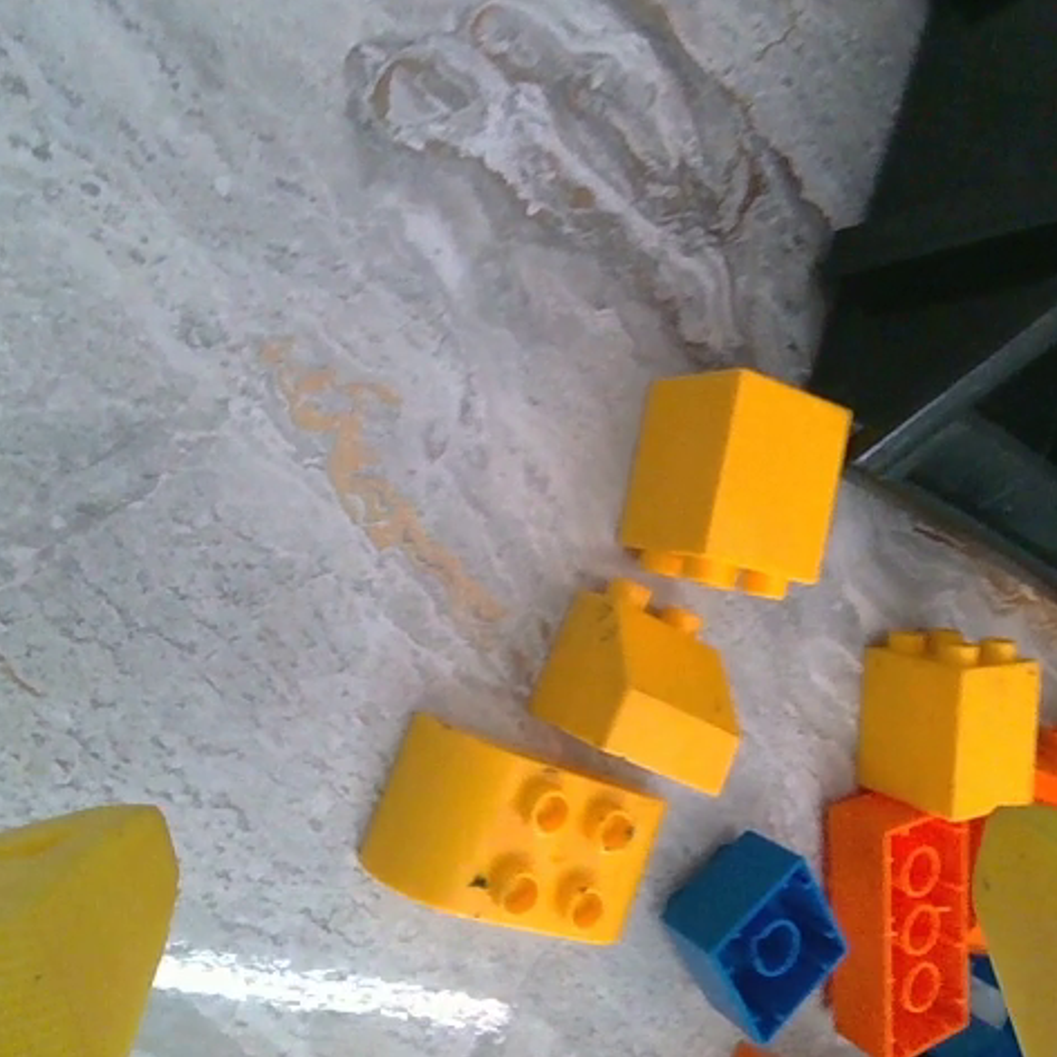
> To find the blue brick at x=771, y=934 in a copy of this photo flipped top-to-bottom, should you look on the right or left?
right
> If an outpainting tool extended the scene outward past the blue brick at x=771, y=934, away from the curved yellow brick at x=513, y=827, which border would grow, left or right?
right
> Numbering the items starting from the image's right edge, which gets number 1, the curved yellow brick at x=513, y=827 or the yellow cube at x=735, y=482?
the yellow cube
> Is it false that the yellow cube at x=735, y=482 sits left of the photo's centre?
yes
